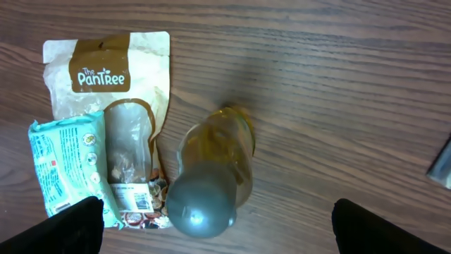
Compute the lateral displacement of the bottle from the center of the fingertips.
5 mm left.
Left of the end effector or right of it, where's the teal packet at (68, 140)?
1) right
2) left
2
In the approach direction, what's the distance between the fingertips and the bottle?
6 mm.
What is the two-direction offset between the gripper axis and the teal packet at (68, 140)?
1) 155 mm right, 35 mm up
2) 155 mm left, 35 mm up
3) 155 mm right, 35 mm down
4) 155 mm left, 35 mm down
4
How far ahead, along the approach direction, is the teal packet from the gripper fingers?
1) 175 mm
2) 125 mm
2
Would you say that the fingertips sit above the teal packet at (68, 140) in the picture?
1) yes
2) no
2
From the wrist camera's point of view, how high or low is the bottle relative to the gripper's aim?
5 mm up.
